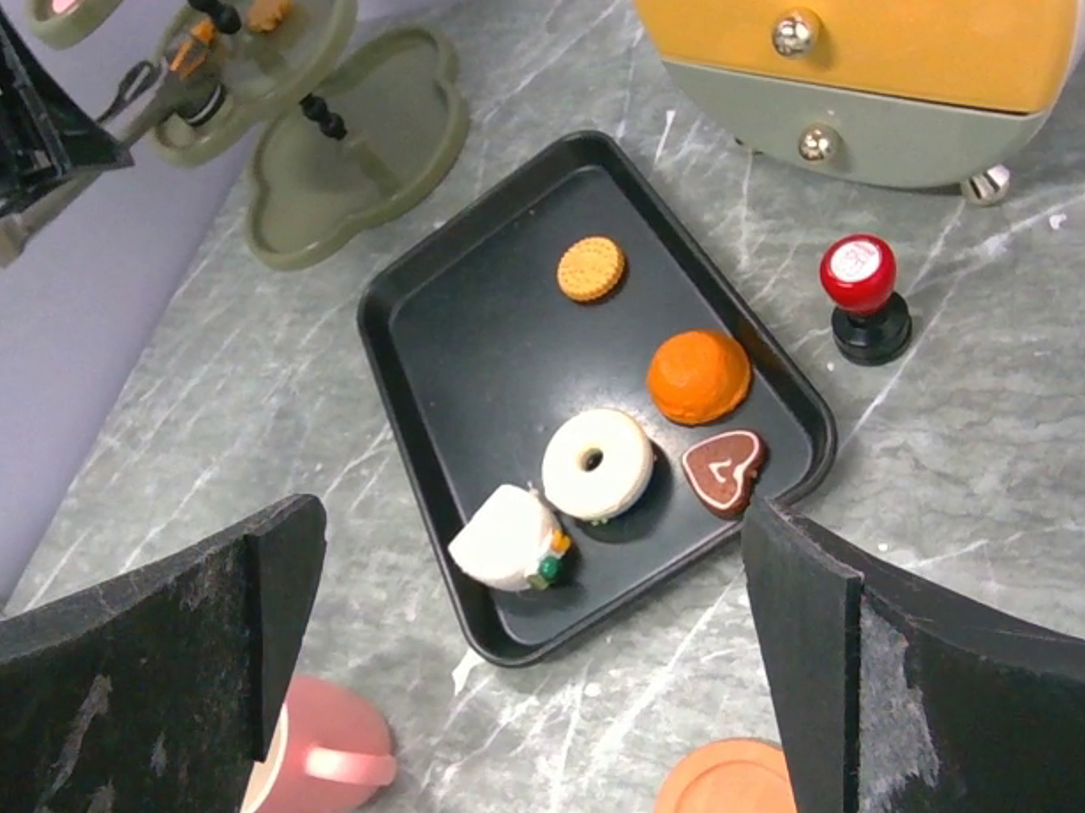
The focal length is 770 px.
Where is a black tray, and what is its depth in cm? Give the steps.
Pixel: (498, 357)
Edges: (412, 484), (730, 287)
Span in the image = sqrt((730 - 412)^2 + (484 - 287)^2) = 374 px
Actual span ≈ 24.1 cm
Depth = focal length * actual span / span in the image = 770 * 24.1 / 374 = 49.6 cm
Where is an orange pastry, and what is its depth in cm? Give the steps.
Pixel: (699, 378)
Edges: (652, 399), (746, 353)
Span in the image = sqrt((746 - 652)^2 + (399 - 353)^2) = 105 px
Actual span ≈ 6.1 cm
Depth = focal length * actual span / span in the image = 770 * 6.1 / 105 = 44.7 cm
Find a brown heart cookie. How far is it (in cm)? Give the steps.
Pixel: (720, 462)
Edges: (693, 491), (766, 455)
Span in the image = sqrt((766 - 693)^2 + (491 - 455)^2) = 81 px
Actual span ≈ 4.5 cm
Depth = focal length * actual span / span in the image = 770 * 4.5 / 81 = 42.8 cm
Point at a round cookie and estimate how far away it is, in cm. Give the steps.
Pixel: (595, 462)
Edges: (571, 516), (623, 413)
Span in the image = sqrt((623 - 571)^2 + (516 - 413)^2) = 115 px
Actual span ≈ 6.7 cm
Depth = focal length * actual span / span in the image = 770 * 6.7 / 115 = 44.9 cm
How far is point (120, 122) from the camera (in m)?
0.535
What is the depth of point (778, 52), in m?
0.394
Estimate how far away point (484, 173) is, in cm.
64.2
